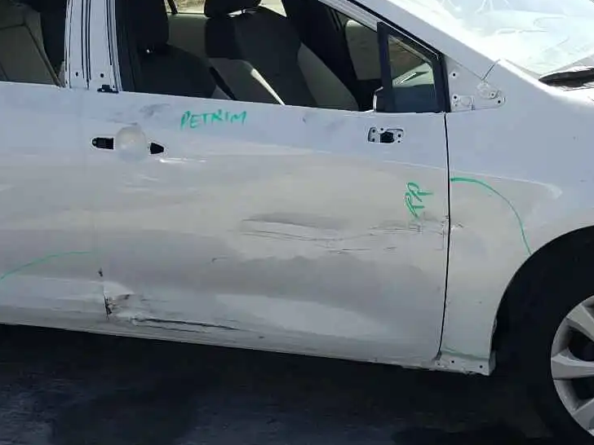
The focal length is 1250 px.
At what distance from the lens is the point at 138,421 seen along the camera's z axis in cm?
454

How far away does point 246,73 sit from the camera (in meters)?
4.37

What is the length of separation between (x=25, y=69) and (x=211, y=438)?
149 cm

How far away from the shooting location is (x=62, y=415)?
4.66 metres

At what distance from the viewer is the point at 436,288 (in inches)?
151

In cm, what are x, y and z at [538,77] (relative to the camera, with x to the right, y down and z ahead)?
(74, -44, 377)

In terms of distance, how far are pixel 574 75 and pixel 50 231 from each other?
1.88m

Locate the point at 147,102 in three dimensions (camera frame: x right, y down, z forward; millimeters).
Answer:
(-495, -400, 4208)

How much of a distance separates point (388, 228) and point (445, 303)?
0.29 metres

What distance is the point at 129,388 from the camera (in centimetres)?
484

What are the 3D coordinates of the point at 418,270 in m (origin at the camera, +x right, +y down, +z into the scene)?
(0.38, 0.15, 3.85)

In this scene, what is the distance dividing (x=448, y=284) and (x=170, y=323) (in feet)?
3.42

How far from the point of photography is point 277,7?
15.5ft

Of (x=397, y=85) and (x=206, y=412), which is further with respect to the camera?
(x=206, y=412)

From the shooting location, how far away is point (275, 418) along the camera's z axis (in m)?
4.48

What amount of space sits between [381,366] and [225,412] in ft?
2.19

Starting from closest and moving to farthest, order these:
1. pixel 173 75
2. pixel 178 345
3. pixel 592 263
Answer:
pixel 592 263, pixel 173 75, pixel 178 345

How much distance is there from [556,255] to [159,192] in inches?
52.4

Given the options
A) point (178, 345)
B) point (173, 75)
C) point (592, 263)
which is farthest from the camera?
point (178, 345)

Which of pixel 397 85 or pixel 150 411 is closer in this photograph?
pixel 397 85

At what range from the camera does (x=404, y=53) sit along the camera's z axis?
3888 mm

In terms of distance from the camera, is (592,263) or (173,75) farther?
(173,75)

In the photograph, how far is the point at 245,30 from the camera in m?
4.65
